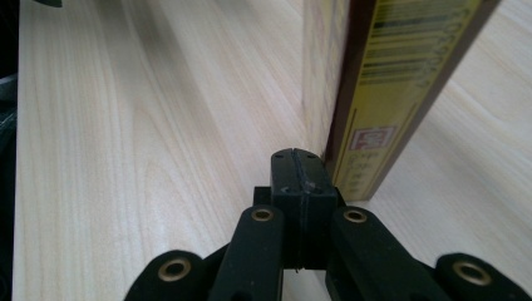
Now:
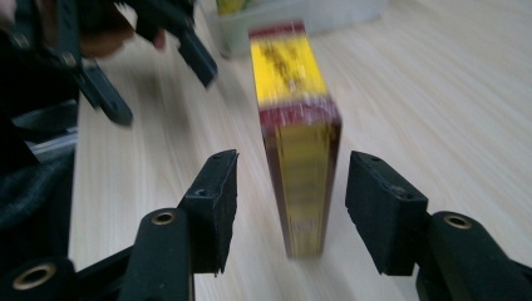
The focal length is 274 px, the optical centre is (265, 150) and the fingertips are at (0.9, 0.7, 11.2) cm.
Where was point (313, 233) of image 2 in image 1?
[375, 160]
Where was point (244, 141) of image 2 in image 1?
[250, 57]
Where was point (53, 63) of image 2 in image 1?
out of view
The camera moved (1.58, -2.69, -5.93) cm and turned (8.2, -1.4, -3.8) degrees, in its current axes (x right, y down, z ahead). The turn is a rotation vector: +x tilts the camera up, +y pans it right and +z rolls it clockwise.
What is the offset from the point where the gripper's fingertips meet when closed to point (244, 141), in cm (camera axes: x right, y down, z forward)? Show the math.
In image 1: (250, 57)
Lens distortion: small
Corrected for the turn = (250, 57) rotated by (-8.2, 1.4, 3.8) degrees = (262, 98)
Disparity in y = 98 − 141 = -43 px
Pixels from centre = 98 − 150 = -52 px
Depth = (focal length × move down − pixels from centre × move ahead) ÷ disparity = (274 × (-2.69) − (-52) × (-5.93)) ÷ (-43) = (-737.06 − 308.36) ÷ (-43) = -1045.42 ÷ (-43) = 24.3 cm
Right of the camera = (x − centre x) × depth ÷ focal length = (244 − 265) × 24.3 ÷ 274 = -1.9 cm
Down from the camera = (y − centre y) × depth ÷ focal length = (141 − 150) × 24.3 ÷ 274 = -0.8 cm
From the fingertips = (right, down, depth) − fingertips = (-1.9, -0.8, 24.3) − (0.9, 0.7, 11.2) = (-2.8, -1.5, 13.1) cm
If I closed now, would that point be between the fingertips? no
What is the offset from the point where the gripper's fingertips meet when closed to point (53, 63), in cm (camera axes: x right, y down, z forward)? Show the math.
In image 1: out of view, so can't triangulate
Depth by eye ≈ 15.9 cm
Right of the camera ≈ -12.5 cm
Down from the camera ≈ -5.1 cm
From the fingertips = (right, down, depth) − fingertips = (-12.5, -5.1, 15.9) − (0.9, 0.7, 11.2) = (-13.4, -5.8, 4.7) cm
If I closed now, would that point be between the fingertips? no
